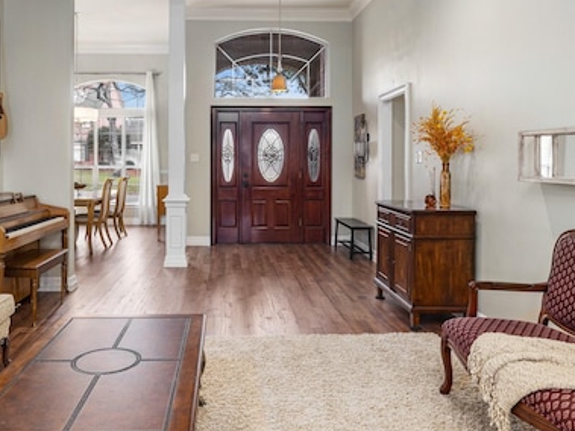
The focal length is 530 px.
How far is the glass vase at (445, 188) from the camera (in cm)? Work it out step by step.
Edge pixels: (444, 161), (444, 208)
True size: about 36.3 cm
Size in pixels = 208 - 161 = 47 px
Distance = focal length * true size / size in pixels = 530 * 36.3 / 47 = 409.3 cm
